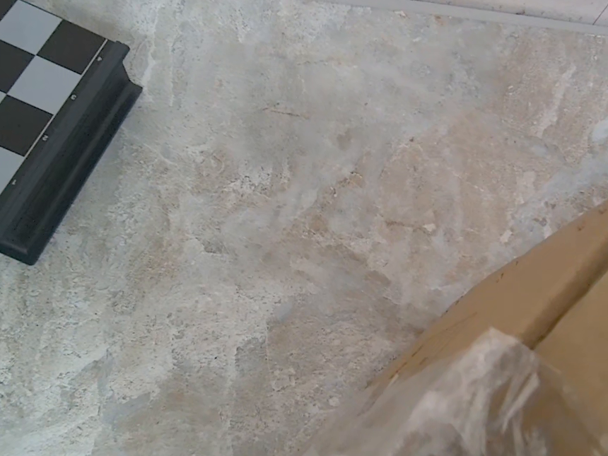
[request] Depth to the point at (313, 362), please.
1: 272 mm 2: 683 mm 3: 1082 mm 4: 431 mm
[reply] 1
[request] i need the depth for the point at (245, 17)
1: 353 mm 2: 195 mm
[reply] 1
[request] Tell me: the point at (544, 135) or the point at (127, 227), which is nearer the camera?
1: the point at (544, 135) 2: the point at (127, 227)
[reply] 2
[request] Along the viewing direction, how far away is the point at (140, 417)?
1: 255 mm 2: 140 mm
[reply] 1
